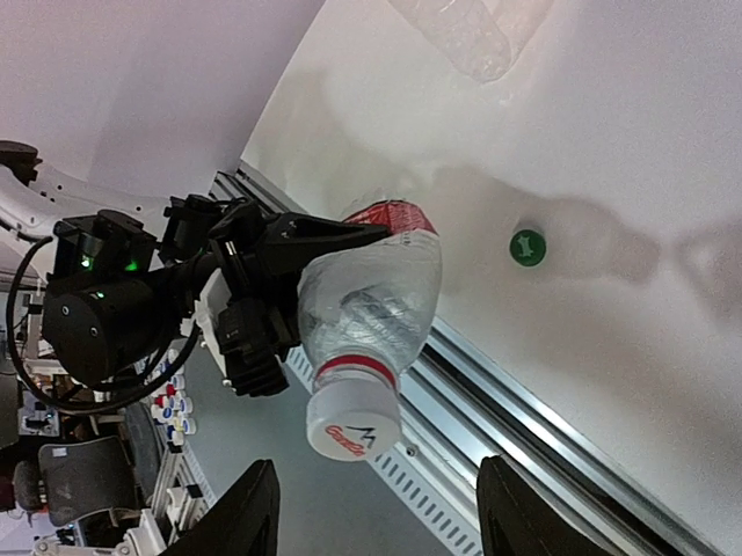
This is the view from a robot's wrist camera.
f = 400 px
Since the green cap @ (526, 243) won't move, the white cap @ (354, 419) must go to the right in the image to meet it.
Relative to the green cap @ (526, 243), the bottle @ (366, 298) in camera depth is closer.
For the bottle @ (366, 298) to get to the green cap @ (526, 243), it must be dragged across the image to the right.
Considering only the image's vertical axis, the way the bottle @ (366, 298) lies from the white cap @ (354, 419) is up.
Looking at the image, the white cap @ (354, 419) is positioned relative to the green cap @ (526, 243) in this vertical direction: down.
The depth of the green cap @ (526, 243) relative to the white cap @ (354, 419), from the camera's perspective: farther.
